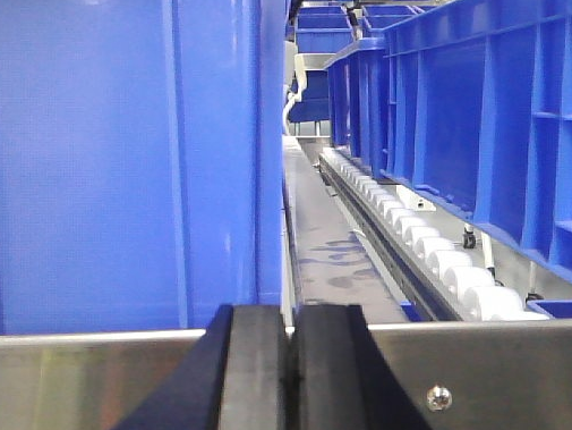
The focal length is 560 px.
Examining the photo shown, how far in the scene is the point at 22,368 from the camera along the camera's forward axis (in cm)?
20.5

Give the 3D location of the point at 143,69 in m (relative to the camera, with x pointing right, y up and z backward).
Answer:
(-0.051, 0.052, -0.196)

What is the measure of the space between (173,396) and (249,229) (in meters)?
0.14

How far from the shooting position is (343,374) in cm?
8.6

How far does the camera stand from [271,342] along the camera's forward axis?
9.6 cm

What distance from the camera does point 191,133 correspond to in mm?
203

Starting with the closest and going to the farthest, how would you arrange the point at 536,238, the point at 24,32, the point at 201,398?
the point at 201,398, the point at 24,32, the point at 536,238

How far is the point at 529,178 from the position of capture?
0.31 metres

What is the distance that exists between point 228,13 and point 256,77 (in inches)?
0.98

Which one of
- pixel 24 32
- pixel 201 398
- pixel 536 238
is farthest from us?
pixel 536 238

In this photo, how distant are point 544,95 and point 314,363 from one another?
0.833 feet

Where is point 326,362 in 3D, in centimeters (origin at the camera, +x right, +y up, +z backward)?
(0.6, -2.3, -9.0)

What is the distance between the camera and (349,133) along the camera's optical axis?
848mm

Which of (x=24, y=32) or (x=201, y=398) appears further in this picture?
(x=24, y=32)

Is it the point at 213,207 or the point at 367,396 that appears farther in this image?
the point at 213,207

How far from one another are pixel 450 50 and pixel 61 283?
0.35 m

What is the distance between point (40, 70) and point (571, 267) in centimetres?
25.8

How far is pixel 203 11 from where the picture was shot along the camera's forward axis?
0.19 meters

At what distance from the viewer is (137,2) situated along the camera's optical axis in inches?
7.48

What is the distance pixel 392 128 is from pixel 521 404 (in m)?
0.41

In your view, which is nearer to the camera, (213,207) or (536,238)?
(213,207)

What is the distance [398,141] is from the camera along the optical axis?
56.8 cm

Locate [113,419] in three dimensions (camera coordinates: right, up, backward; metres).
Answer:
(-0.063, -0.074, -0.209)
